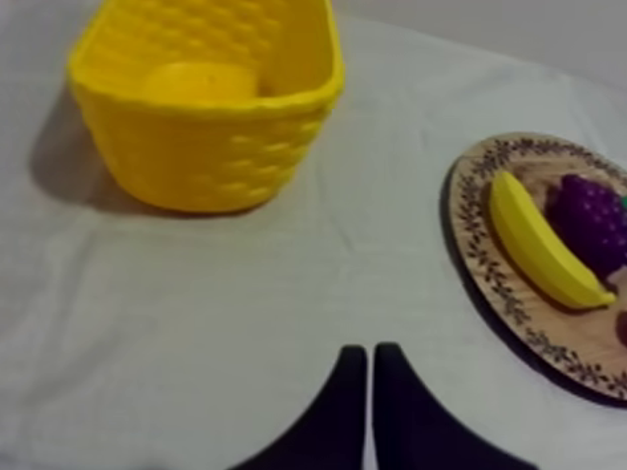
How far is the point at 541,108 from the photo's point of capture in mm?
579

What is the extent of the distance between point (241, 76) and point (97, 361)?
1.035 ft

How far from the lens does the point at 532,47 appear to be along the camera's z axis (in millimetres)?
657

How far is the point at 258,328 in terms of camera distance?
0.33 m

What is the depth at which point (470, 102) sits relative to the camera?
0.55m

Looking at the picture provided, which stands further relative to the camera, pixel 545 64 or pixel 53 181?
pixel 545 64

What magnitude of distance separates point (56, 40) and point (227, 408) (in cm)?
48.1

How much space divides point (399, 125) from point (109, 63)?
28.3 cm

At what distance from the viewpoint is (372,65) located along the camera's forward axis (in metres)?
0.58

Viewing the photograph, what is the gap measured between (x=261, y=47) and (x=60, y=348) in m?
0.34

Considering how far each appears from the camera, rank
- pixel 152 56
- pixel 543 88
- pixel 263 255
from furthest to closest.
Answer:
pixel 543 88, pixel 152 56, pixel 263 255

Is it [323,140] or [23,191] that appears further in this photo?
[323,140]

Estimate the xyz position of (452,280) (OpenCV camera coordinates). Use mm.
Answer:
(105, 35, 381)

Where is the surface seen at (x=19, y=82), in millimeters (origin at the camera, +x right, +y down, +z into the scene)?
(-315, -160, 464)

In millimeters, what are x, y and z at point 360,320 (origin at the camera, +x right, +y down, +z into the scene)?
(32, 59, 348)

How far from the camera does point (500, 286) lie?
1.230 ft

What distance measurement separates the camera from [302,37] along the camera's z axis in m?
0.44

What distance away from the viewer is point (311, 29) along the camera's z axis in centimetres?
41.8

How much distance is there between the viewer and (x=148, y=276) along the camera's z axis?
1.137ft

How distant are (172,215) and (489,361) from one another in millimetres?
258

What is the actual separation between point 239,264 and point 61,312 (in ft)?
0.43

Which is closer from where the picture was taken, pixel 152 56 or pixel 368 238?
pixel 368 238

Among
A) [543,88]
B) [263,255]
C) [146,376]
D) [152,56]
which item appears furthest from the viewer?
[543,88]
